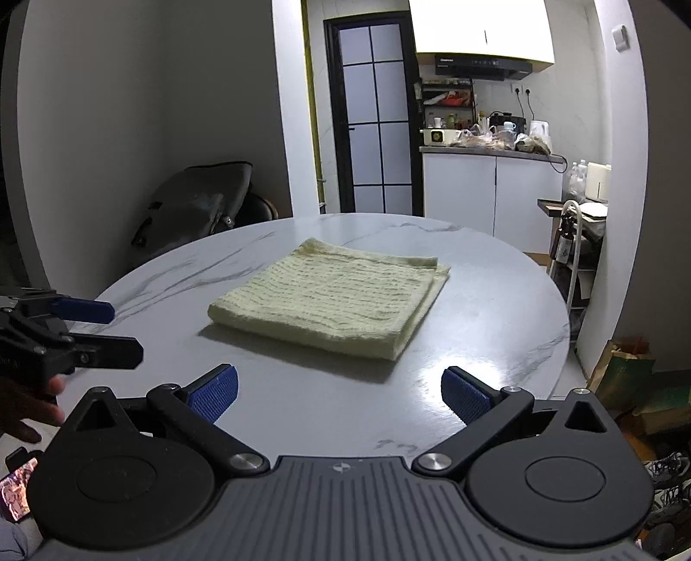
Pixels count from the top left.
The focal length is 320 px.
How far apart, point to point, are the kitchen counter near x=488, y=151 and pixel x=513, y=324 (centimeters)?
approx 176 cm
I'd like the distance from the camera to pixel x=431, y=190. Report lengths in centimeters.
Roughly 182 cm from the viewpoint.
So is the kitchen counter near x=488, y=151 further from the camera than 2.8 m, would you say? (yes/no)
No.
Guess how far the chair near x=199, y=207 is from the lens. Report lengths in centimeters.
Close to 76 cm.
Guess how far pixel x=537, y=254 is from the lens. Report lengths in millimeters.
It's about 1777 mm away.
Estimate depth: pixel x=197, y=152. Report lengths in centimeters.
Roughly 90 cm from the viewpoint.
